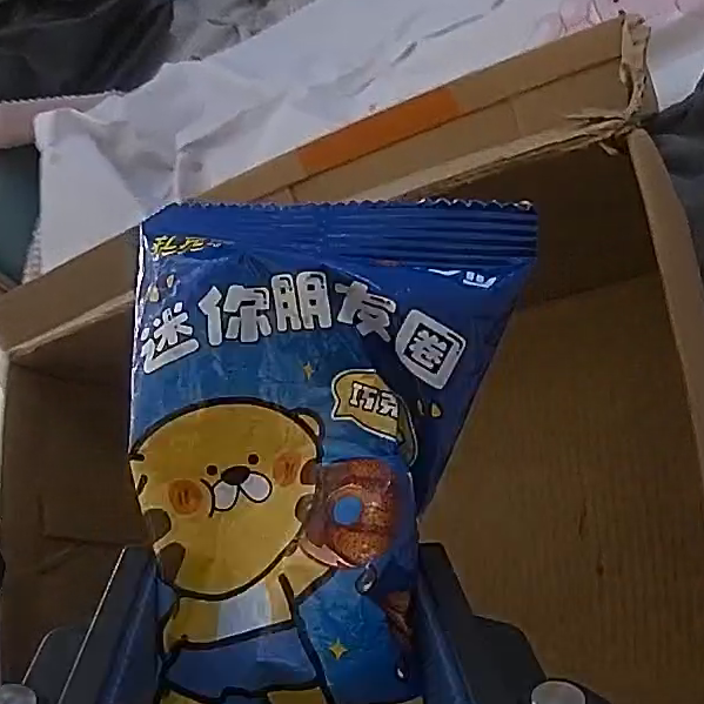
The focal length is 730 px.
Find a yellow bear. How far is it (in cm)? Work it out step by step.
Position in the image: (225, 471)
Edge pixels: (222, 399), (252, 698)
Span in the image = sqrt((252 - 222)^2 + (698 - 399)^2) = 301 px
Physical span: about 4.6 cm
Depth = focal length * physical span / span in the image = 730 * 4.6 / 301 = 11.2 cm
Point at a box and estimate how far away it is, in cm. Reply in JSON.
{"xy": [583, 514], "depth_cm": 24.3}
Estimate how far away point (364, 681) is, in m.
0.101
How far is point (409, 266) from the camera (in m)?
0.114
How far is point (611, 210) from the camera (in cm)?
19.8
